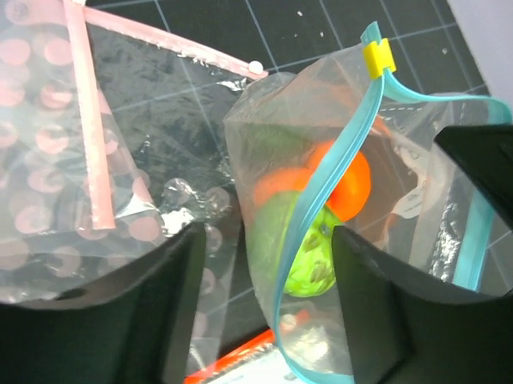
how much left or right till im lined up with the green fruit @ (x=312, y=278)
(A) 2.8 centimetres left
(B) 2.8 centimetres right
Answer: (B) 2.8 centimetres right
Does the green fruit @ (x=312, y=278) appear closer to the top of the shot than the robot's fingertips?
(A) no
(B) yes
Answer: (A) no
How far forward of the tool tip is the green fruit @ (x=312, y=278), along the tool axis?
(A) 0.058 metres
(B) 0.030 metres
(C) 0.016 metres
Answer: (C) 0.016 metres
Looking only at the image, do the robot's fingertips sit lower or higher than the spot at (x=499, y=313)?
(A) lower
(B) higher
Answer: (B) higher
